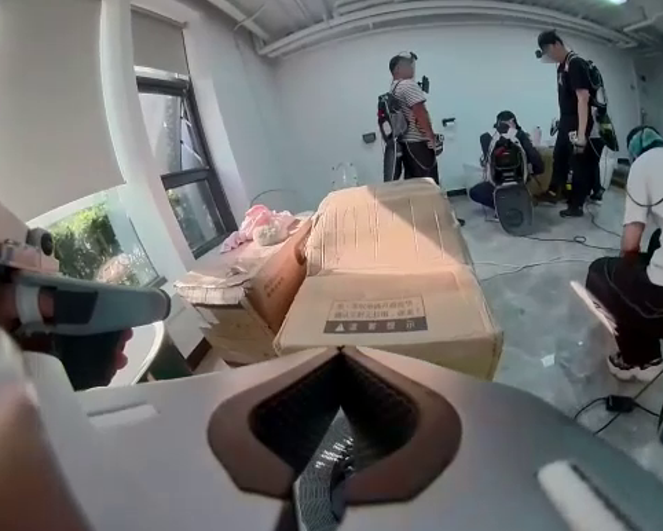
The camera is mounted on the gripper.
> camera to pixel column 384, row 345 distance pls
0.428 m
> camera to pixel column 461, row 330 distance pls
0.390 m
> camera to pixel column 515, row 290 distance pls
0.937 m
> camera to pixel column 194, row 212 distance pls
1.646 m
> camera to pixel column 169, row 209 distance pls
1.019 m
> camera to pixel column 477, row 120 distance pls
2.054 m
